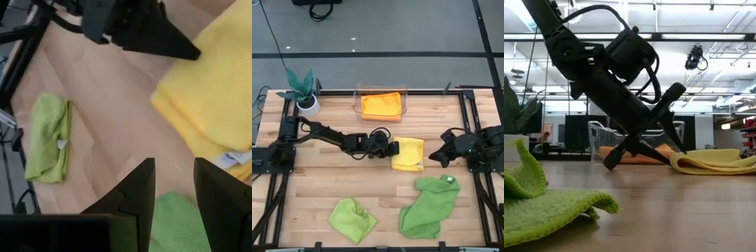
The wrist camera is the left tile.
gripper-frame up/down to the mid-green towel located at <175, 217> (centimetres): down by 11
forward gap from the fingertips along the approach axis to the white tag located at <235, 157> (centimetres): 10
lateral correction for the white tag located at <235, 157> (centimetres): right by 7
